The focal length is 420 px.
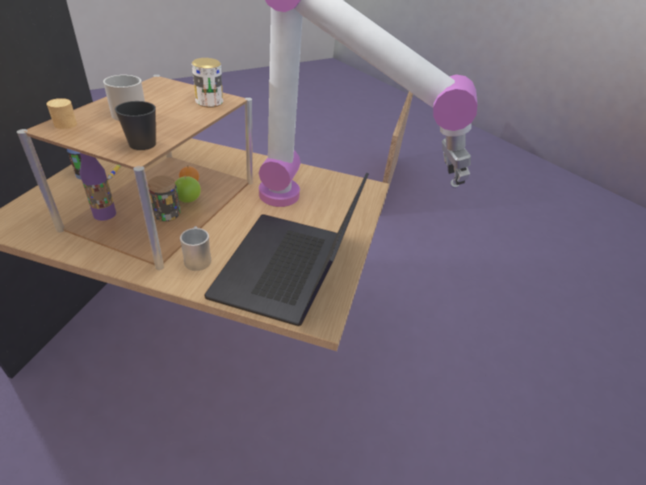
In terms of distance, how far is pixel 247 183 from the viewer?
1376 mm

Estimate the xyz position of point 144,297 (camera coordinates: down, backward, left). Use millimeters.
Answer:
(256, -1956, 841)

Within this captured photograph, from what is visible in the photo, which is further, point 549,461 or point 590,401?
point 590,401

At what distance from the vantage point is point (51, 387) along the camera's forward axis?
62.05 inches

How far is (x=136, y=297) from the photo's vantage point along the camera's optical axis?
1.952 meters

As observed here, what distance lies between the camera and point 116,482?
135.2 cm

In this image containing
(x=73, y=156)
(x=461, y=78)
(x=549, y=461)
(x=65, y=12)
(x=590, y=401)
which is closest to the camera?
(x=461, y=78)

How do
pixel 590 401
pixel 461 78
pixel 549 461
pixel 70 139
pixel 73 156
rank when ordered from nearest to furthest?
pixel 70 139
pixel 461 78
pixel 73 156
pixel 549 461
pixel 590 401

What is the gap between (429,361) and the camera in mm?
1830

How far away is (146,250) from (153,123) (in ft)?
1.126

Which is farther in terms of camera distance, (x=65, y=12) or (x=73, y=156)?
(x=65, y=12)

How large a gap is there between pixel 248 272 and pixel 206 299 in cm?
12.4

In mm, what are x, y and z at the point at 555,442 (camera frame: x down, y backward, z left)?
(769, -1600, -896)

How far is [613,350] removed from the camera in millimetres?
1980

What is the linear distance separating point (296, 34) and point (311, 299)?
0.643 metres

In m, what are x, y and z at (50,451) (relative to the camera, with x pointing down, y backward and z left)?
(0.705, -1.405, 0.921)

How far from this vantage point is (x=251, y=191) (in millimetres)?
1354

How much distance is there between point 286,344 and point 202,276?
0.877m

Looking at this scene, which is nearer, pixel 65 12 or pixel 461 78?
pixel 461 78

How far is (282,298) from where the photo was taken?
0.994m

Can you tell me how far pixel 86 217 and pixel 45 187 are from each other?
151mm

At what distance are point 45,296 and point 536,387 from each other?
6.749 ft

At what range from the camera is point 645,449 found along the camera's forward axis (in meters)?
1.615
